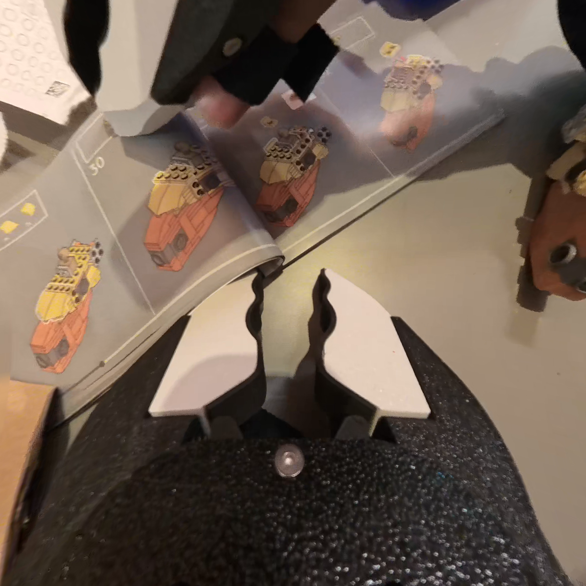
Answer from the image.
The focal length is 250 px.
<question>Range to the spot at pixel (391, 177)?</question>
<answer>15.6 centimeters or so.</answer>
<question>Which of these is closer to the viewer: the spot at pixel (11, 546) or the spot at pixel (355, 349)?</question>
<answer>Pretty sure it's the spot at pixel (355, 349).</answer>
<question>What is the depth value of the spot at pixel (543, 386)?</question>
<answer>Around 13.5 centimeters.</answer>
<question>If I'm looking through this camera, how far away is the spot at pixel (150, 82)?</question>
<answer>It's roughly 8.4 centimeters from the lens.</answer>
